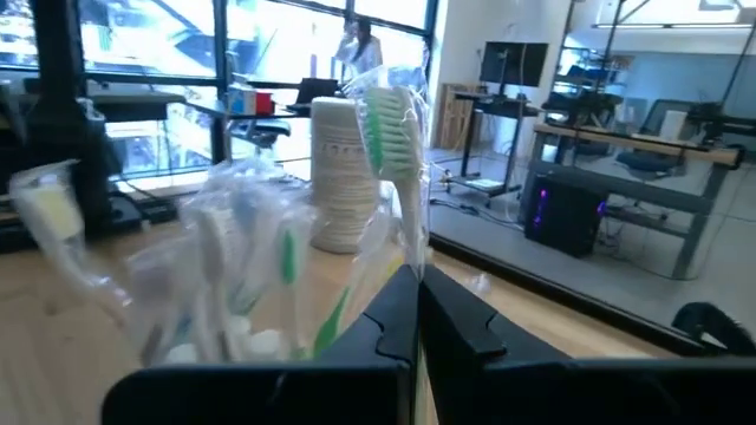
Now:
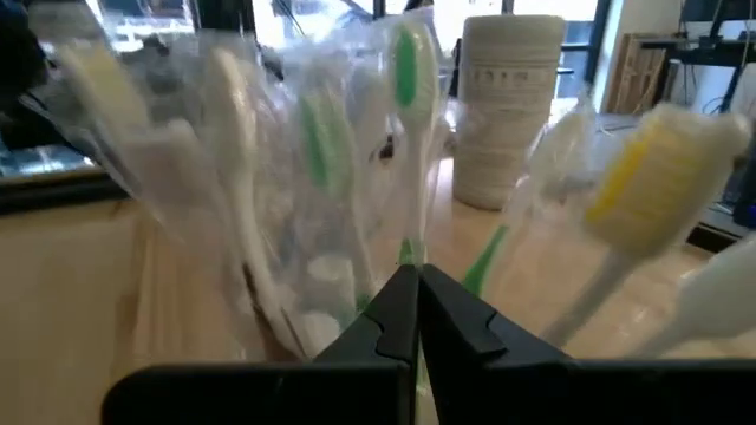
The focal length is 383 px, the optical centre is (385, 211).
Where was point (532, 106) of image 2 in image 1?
[368, 173]
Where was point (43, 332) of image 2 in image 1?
out of view
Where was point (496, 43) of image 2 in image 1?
[340, 125]
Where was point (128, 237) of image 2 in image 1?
out of view
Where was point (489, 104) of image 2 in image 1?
[336, 170]
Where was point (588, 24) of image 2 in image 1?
[415, 72]
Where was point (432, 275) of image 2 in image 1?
on the gripper
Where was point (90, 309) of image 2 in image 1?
out of view
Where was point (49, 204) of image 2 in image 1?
out of view
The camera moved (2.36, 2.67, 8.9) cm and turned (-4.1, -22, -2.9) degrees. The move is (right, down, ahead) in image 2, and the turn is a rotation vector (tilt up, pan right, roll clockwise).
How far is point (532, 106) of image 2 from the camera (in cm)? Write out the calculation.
In image 1: (368, 173)
Lens distortion: small
Corrected for the turn = (368, 173) rotated by (4.1, 22, 2.9) degrees = (524, 145)
Parallax in y = 145 − 106 = 39 px
Pixels from centre = 145 − 211 = -66 px
Depth = (focal length × move down − pixels from centre × move ahead) / parallax = (383 × 2.67 − (-66) × 8.9) / 39 = (1022.61 − (-587.4)) / 39 = 1610.01 / 39 = 41.3 cm
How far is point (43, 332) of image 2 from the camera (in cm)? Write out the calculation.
In image 1: out of view, so can't triangulate
Estimated depth ≈ 27.9 cm
